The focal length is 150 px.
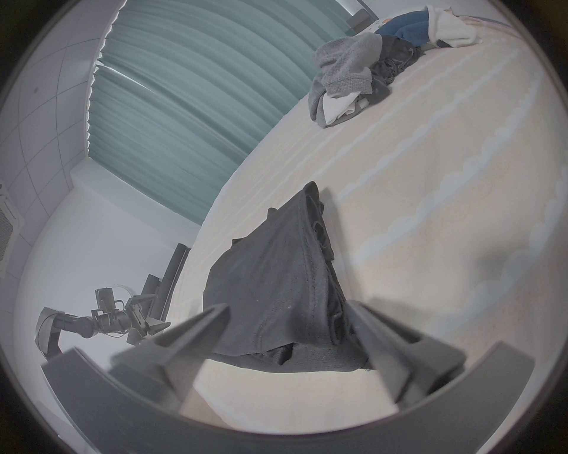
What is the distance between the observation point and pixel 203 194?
2.027m

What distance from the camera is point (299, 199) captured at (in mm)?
166

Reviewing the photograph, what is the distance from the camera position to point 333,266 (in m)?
0.137

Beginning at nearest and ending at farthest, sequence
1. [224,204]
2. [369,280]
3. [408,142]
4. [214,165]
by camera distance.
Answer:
1. [369,280]
2. [408,142]
3. [224,204]
4. [214,165]

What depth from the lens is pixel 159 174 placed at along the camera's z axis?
172.8 centimetres

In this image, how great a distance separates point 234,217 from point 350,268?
433 mm

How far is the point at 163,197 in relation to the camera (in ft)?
6.678

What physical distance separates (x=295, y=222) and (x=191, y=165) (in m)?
2.055

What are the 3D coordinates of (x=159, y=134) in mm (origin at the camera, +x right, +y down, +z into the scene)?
(-1456, -1089, 1310)

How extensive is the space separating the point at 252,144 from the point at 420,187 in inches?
66.39

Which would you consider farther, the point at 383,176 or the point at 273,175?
the point at 273,175

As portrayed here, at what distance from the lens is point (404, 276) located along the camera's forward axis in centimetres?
8.6

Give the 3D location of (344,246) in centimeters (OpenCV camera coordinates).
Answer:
(5.7, 1.8, 13.8)

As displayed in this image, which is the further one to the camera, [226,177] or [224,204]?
[226,177]

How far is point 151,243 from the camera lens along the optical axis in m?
2.064

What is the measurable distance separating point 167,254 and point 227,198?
2.211 m

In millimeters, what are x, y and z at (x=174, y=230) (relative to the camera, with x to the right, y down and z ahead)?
(-1757, 58, 2158)

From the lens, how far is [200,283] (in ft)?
1.484

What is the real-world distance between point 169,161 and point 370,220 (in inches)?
90.04

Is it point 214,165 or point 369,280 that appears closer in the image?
point 369,280

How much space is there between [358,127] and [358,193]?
14.5cm

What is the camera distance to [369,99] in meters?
0.201

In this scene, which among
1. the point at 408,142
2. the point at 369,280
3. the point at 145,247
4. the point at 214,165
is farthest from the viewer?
the point at 145,247
